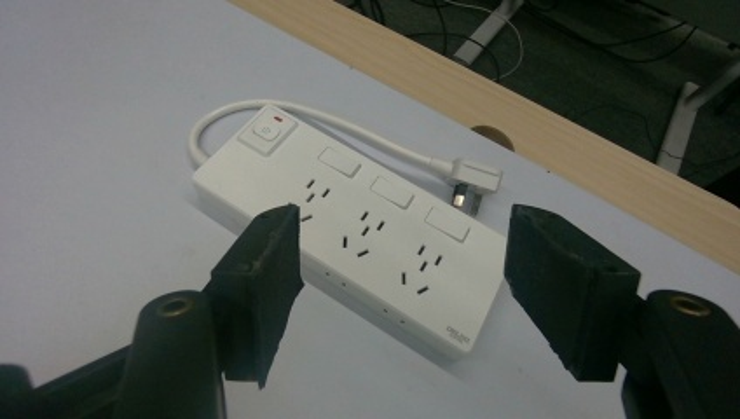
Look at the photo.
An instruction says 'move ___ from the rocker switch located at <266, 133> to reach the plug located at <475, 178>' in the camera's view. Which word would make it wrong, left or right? Left
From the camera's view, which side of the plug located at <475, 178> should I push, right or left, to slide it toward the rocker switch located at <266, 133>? Right
